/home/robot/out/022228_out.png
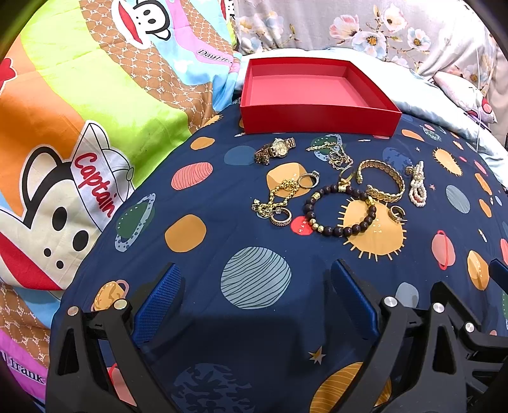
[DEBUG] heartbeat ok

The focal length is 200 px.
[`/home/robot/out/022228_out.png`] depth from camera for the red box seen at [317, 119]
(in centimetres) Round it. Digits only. 24
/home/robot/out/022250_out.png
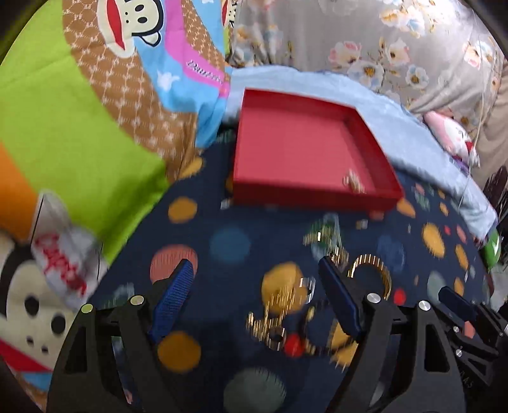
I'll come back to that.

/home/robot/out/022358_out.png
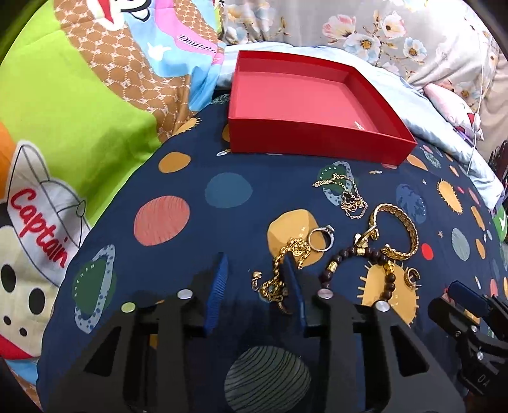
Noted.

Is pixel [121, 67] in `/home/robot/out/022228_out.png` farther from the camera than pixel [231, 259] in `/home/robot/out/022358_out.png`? yes
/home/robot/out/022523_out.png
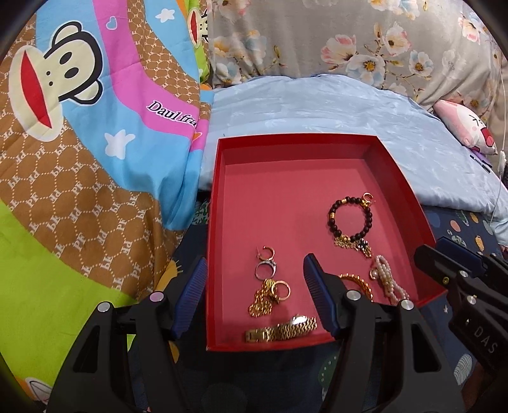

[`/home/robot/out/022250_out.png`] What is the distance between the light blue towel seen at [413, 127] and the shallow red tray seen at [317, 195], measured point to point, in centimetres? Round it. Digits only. 98
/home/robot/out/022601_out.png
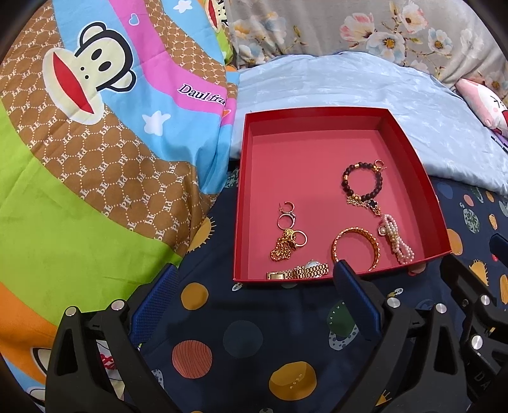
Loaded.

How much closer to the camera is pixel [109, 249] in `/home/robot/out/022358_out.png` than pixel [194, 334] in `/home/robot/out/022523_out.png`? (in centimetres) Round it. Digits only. 4
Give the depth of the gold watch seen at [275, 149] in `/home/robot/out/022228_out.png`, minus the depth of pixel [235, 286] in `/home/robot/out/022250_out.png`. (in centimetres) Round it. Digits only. 5
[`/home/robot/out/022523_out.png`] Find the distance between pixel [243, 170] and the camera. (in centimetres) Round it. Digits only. 28
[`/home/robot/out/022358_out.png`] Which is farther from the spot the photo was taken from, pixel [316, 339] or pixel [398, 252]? pixel [398, 252]
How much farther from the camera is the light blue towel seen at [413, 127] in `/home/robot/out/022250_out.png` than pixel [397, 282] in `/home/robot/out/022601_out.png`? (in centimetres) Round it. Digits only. 54
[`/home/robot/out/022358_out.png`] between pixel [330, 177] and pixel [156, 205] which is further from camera pixel [330, 177]
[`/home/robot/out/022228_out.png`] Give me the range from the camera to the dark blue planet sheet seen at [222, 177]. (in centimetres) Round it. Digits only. 20
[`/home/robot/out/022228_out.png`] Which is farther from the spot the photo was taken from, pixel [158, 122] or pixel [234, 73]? pixel [234, 73]
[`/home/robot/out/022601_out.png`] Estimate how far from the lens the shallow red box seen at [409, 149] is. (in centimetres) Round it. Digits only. 20
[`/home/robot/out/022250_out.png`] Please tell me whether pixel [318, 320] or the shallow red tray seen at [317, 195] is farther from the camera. shallow red tray seen at [317, 195]
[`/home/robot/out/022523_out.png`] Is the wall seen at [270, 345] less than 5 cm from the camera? no
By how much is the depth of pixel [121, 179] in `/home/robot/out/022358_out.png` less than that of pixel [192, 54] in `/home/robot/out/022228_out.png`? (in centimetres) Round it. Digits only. 22
